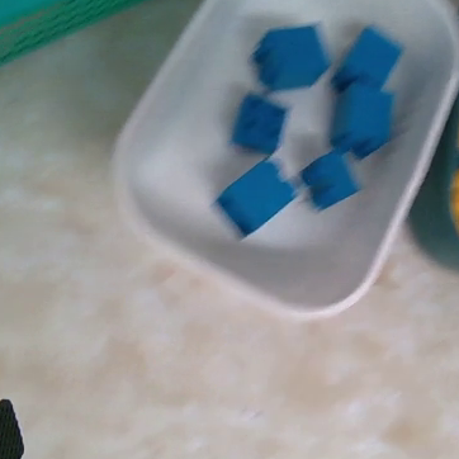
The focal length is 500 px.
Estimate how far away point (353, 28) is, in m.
0.373
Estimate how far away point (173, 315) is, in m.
0.319
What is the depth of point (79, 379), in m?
0.298
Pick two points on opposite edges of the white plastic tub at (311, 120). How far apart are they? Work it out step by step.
Real size ≈ 16.6 cm
Opposite edges: (176, 42), (419, 184)
Size in pixels = √((419 − 176)² + (184 − 42)²) = 281 px
